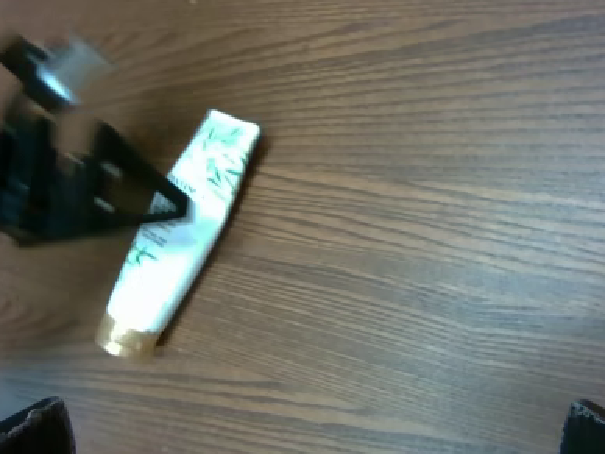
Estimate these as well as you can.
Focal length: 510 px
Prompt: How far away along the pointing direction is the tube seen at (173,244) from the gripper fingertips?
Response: 0.290 m.

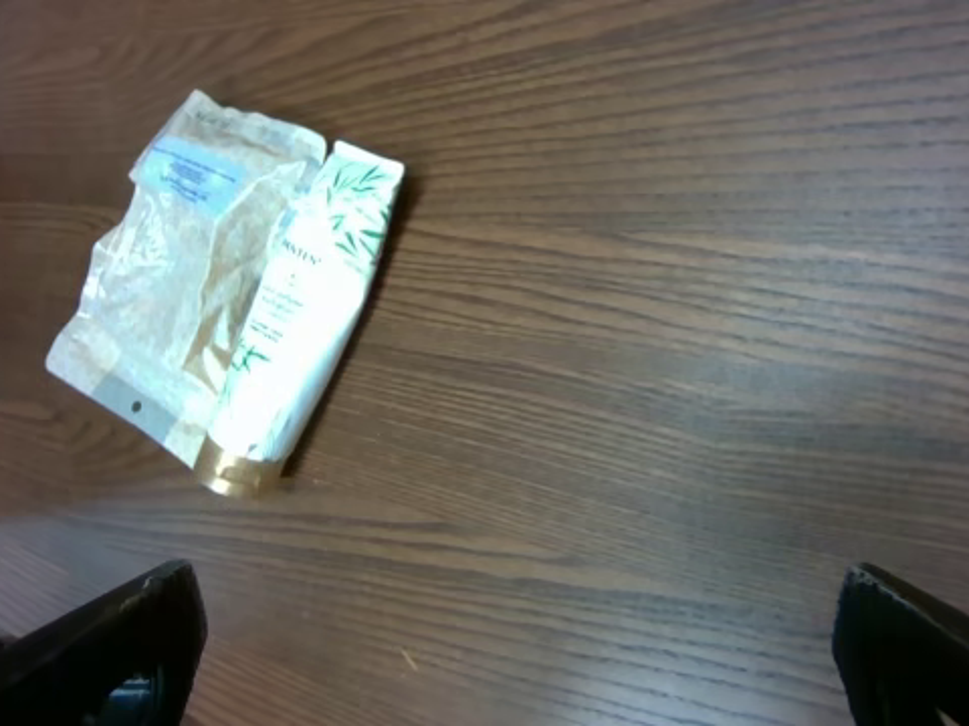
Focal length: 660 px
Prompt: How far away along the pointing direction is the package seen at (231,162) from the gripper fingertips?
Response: 0.346 m.

